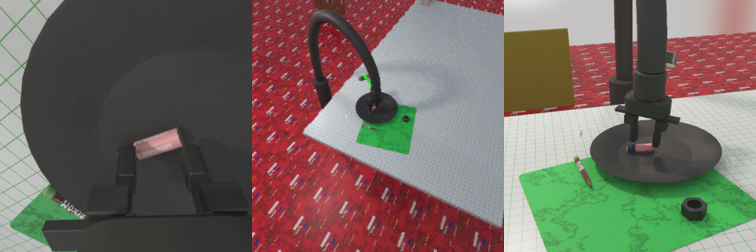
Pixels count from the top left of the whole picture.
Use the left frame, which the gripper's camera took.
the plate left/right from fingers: 3.1cm to the right
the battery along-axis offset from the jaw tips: 0.6cm
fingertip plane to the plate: 1.6cm
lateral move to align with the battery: 0.1cm to the left
